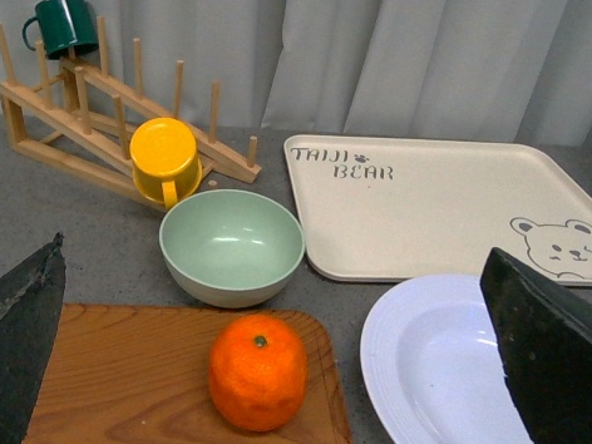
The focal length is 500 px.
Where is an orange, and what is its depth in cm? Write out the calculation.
Location: (257, 371)
Endpoints: (208, 373), (307, 373)
Size in pixels = 307 - 208 = 99 px
Actual size: about 6.8 cm
Distance from the camera = focal length * actual size / size in pixels = 500 * 6.8 / 99 = 34.3 cm
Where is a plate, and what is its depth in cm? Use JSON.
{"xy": [437, 376], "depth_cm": 41.3}
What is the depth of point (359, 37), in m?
0.69
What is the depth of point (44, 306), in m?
0.09
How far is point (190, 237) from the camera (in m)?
0.50
